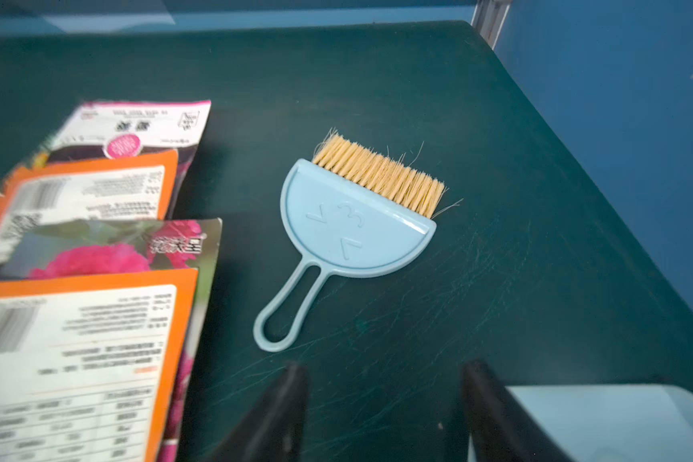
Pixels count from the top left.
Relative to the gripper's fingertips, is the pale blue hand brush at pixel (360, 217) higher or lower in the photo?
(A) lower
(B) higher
B
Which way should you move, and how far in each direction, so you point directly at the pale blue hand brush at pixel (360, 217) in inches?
left by 0.7 inches and up by 0.1 inches
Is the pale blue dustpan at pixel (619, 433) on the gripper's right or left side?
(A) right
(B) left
A
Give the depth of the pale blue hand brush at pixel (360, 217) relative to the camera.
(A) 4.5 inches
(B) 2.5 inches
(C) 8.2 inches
C
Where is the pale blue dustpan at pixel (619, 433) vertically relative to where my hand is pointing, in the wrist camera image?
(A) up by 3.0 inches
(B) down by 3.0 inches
B
